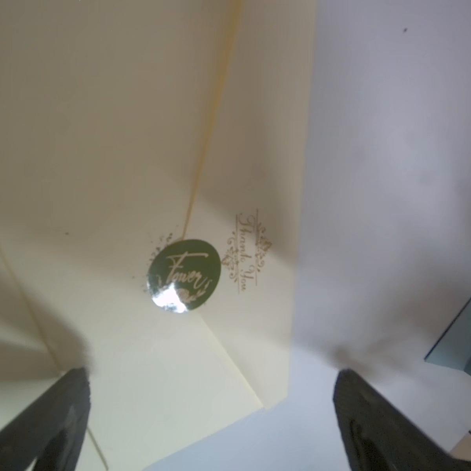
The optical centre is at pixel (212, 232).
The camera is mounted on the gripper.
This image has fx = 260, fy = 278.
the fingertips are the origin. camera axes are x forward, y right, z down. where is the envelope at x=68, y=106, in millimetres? (-25, -39, -82)
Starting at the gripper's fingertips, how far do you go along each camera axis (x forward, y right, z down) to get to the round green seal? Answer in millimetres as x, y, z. (11, -11, -38)
